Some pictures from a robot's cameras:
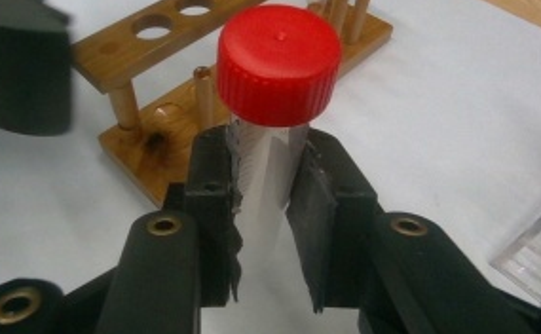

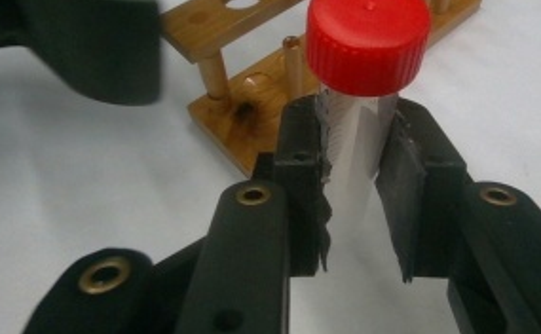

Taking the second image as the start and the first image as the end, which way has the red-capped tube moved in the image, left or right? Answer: left
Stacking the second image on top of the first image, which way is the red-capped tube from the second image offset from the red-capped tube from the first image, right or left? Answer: right
